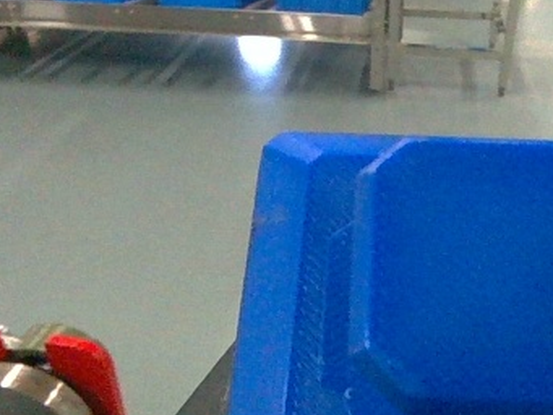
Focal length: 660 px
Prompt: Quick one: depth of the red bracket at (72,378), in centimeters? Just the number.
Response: 42.6

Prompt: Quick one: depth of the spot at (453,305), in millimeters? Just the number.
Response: 61

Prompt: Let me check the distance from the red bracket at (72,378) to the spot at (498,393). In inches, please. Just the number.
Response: 15.9

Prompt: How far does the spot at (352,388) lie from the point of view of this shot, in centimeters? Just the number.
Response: 6.2

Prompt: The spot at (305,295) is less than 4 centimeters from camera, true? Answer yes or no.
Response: No.

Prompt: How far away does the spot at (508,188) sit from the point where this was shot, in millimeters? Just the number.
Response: 65

